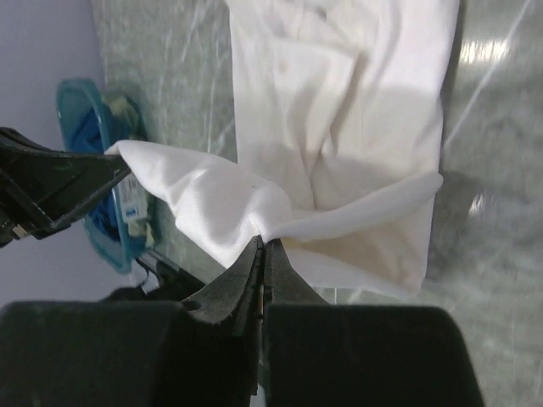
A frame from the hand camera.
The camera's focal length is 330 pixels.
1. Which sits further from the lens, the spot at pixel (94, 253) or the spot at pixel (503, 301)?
The spot at pixel (94, 253).
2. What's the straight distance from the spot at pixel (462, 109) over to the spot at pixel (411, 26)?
7.3cm.
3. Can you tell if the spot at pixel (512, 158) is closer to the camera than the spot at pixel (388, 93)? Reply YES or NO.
YES.
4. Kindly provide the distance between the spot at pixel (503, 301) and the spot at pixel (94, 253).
82.8cm.
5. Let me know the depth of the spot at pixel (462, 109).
23.9cm.
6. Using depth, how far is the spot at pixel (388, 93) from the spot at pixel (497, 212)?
12.4cm.
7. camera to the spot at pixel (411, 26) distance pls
24.7cm.
